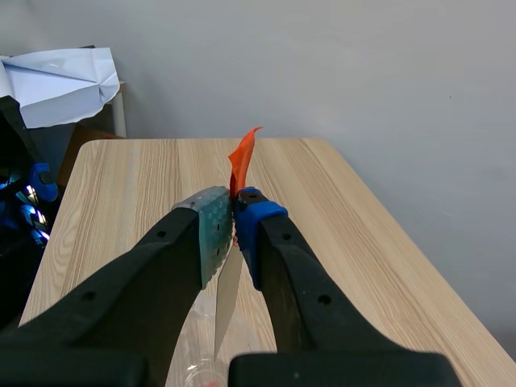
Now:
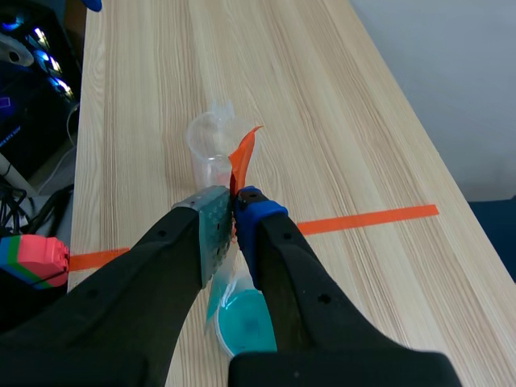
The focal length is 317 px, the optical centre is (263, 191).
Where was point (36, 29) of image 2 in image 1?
[28, 186]
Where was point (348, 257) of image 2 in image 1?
out of view
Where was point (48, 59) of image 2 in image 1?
[35, 212]
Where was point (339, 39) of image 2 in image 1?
[337, 192]
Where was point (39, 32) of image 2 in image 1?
[30, 189]
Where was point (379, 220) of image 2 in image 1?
out of view
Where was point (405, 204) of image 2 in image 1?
out of view
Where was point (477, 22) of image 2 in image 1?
[471, 167]
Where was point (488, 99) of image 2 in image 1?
[501, 238]
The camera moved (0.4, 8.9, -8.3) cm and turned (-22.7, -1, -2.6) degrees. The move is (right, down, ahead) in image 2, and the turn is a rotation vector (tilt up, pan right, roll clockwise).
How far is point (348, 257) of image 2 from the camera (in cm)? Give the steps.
Match in image 1: out of view, so can't triangulate
Depth by eye ≈ 44.1 cm
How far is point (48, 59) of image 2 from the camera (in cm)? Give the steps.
Match in image 1: (35, 212)
Lens distortion: small
Corrected for the turn = (35, 212) rotated by (22.7, 1, 2.6) degrees = (32, 72)
Parallax in x = 32 − 48 = -16 px
Pixels from centre = 32 − 263 = -231 px
Depth = (focal length × move right − pixels from centre × move ahead) / parallax = (317 × 0.4 − (-231) × (-8.3)) / (-16) = (126.8 − 1917.3) / (-16) = -1790.5 / (-16) = 111.9 cm
